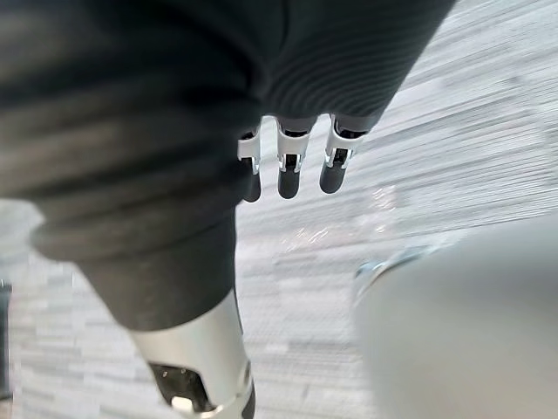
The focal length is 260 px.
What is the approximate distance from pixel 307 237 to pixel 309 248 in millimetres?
25

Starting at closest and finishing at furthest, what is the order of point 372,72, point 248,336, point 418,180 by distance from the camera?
point 372,72 < point 418,180 < point 248,336

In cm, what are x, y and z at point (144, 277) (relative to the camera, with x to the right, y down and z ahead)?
(-2.9, 1.3, 6.1)

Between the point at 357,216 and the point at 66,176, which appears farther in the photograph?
the point at 357,216

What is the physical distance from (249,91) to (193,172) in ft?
0.08

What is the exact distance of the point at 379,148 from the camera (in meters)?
0.56

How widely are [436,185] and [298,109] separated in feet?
1.70

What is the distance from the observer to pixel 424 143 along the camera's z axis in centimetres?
52.0

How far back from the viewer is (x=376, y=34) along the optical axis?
2.42 inches

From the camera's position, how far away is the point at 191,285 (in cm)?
6.6

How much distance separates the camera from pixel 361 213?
0.57m

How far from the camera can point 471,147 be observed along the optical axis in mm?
484

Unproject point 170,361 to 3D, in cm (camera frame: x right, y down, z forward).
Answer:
(-2.7, 3.8, 7.1)

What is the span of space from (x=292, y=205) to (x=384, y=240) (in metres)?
0.22

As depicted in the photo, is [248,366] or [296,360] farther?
[296,360]

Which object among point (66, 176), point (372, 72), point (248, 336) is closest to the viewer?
point (66, 176)

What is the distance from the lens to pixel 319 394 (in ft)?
1.90

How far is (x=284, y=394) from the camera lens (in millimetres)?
618

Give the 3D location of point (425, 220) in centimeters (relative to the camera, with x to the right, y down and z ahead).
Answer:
(29.3, 0.0, 50.7)

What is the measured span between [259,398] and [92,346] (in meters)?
0.74

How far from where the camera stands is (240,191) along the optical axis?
0.222ft

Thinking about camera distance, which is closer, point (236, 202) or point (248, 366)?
point (236, 202)

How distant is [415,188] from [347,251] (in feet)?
0.60
